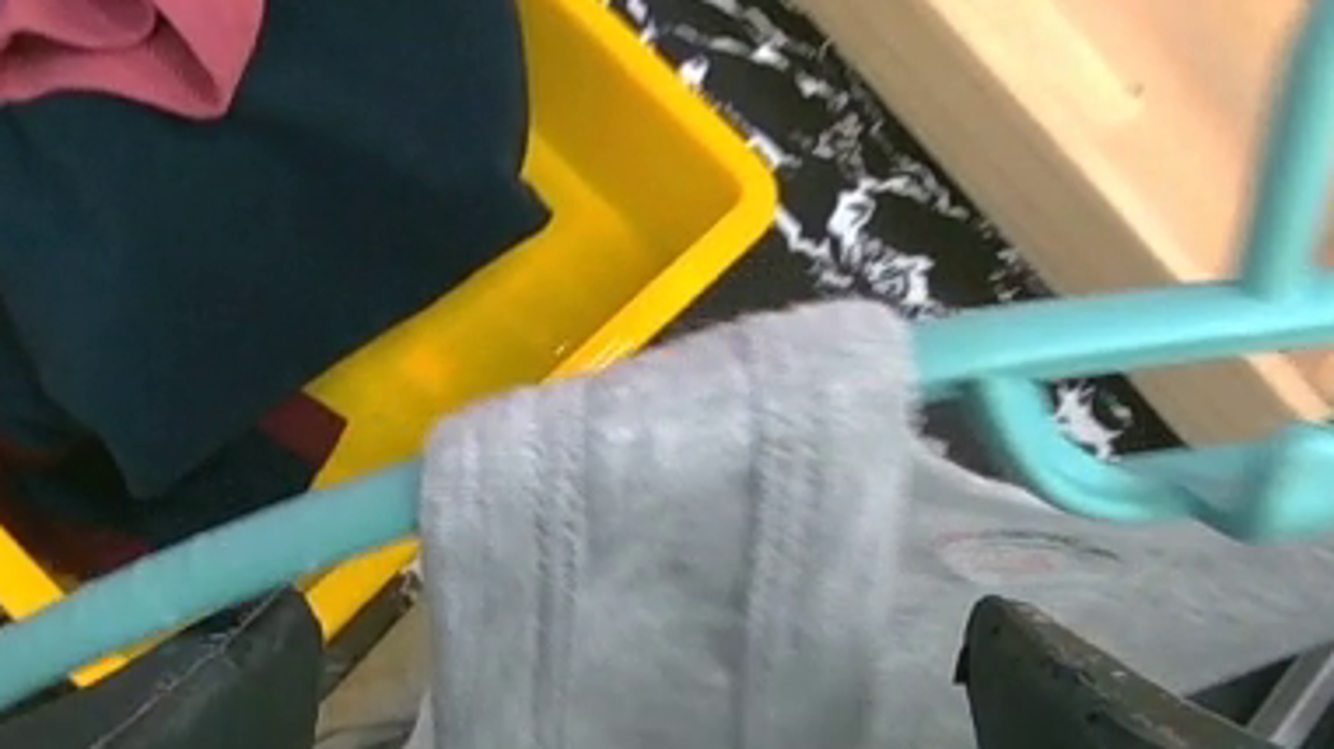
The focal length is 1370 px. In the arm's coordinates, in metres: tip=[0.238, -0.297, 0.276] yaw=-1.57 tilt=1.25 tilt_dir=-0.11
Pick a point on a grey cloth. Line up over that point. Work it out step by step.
Grey cloth: pixel (649, 600)
Going straight down, the gripper lands at: (649, 623)
Error right in the image ≈ -0.005 m
Error up in the image ≈ -0.002 m
Image right, in the arm's axes = (cos(yaw), sin(yaw)) = (cos(-1.57), sin(-1.57)) = (0.001, -1.000)
Image up, in the arm's axes = (-sin(yaw), cos(yaw)) = (1.000, 0.001)
Move = error right × image right + error up × image up = -0.005 × (0.001, -1.000) + (-0.002) × (1.000, 0.001) = (-0.002, 0.005) m
Goal = tip + move = (0.238, -0.297) + (-0.002, 0.005) = (0.236, -0.292) m
Distance to move = √((-0.002)² + 0.005²) = 0.005 m
Lined up before moving (within 0.02 m)? 0.005 < 0.02, so yes
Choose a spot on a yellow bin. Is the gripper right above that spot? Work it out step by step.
Yellow bin: pixel (656, 190)
Going straight down, the gripper lands at: (649, 623)
Error right in the image ≈ 0.072 m
Error up in the image ≈ 0.206 m
Image right, in the arm's axes = (cos(yaw), sin(yaw)) = (cos(-1.57), sin(-1.57)) = (0.001, -1.000)
Image up, in the arm's axes = (-sin(yaw), cos(yaw)) = (1.000, 0.001)
Move = error right × image right + error up × image up = 0.072 × (0.001, -1.000) + 0.206 × (1.000, 0.001) = (0.206, -0.072) m
Goal = tip + move = (0.238, -0.297) + (0.206, -0.072) = (0.444, -0.369) m
Distance to move = √(0.206² + (-0.072)²) = 0.218 m
Lined up (within 0.02 m)? 0.218 ≥ 0.02, so no
